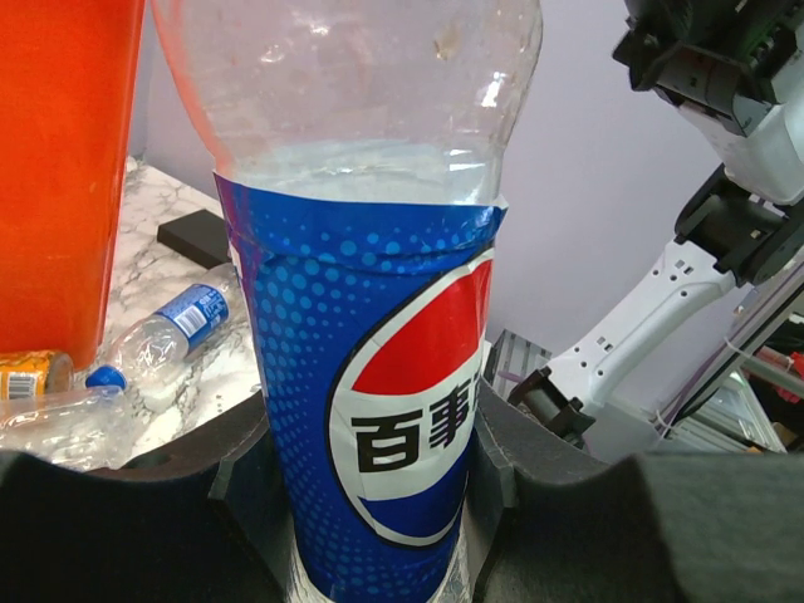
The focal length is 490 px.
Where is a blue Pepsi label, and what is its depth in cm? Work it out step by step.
Location: (199, 308)
Opposite edges: (179, 294), (213, 330)
Size in pixels = sqrt((213 - 179)^2 + (330 - 294)^2) = 50 px
Real size ≈ 5.4 cm
Depth = focal length * real size / size in pixels = 490 * 5.4 / 50 = 52.9 cm
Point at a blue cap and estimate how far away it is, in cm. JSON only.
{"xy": [104, 376], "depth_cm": 45.7}
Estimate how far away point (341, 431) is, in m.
0.076
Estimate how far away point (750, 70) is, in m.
0.245
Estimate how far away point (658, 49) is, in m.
0.263
